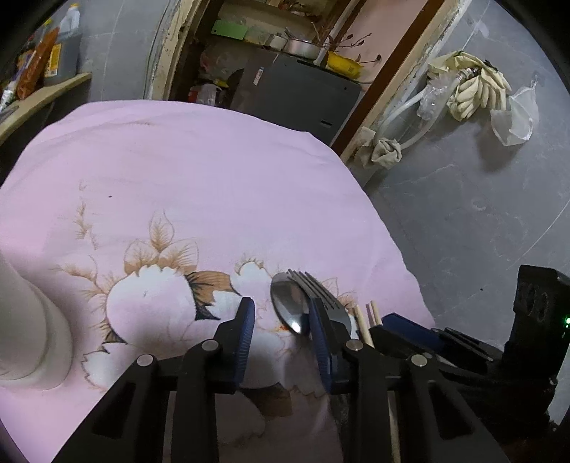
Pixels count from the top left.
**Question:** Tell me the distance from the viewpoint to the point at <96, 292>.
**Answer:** The depth is 3.5 inches.

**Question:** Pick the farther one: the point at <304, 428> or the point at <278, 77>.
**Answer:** The farther one is the point at <278, 77>.

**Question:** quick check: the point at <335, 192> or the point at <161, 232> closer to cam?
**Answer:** The point at <161, 232> sits closer.

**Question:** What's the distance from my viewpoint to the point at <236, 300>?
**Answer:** 4.9 inches from the camera.

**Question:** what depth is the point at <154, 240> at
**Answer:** Roughly 4.9 inches.

